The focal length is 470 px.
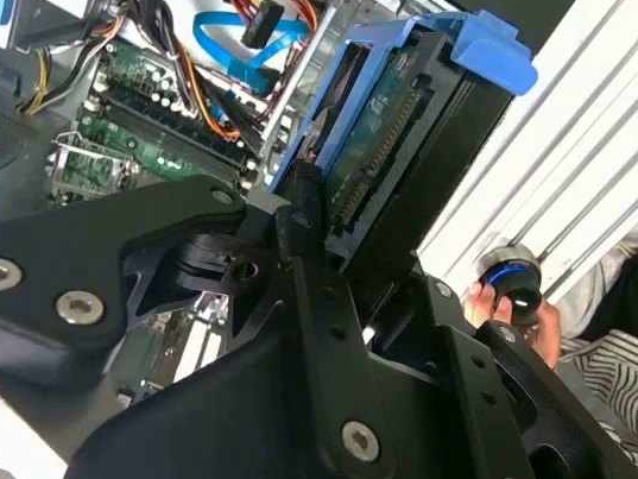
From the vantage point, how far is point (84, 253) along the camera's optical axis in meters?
0.07

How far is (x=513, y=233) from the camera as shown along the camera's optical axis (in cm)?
50.2

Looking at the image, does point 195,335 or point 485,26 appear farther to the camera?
point 195,335

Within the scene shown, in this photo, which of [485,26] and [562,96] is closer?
[485,26]

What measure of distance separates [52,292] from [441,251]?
1.575ft

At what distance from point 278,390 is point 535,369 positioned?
6.6 cm

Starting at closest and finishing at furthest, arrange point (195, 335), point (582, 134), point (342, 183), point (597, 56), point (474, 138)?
point (474, 138)
point (342, 183)
point (597, 56)
point (582, 134)
point (195, 335)

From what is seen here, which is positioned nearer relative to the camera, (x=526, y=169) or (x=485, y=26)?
(x=485, y=26)

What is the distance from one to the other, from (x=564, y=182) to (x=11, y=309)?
0.51 meters

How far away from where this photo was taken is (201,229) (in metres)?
0.10

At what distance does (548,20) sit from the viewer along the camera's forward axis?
235mm

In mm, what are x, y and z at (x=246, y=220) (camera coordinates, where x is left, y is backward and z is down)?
(18, -117, -5)

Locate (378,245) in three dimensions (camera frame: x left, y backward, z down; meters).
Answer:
(-0.015, -0.121, 0.001)

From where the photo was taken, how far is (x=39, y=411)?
62 mm

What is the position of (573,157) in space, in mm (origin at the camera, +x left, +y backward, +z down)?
(-247, -458, -80)

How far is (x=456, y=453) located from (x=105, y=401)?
5.5cm

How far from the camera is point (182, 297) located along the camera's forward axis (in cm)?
10.6

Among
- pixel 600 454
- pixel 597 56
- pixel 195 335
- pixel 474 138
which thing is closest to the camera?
pixel 600 454

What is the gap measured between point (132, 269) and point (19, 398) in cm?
3.1

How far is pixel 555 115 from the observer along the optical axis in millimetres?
437

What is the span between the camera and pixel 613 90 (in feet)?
1.40

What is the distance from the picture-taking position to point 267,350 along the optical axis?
0.08 m

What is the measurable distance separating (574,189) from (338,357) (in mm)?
478
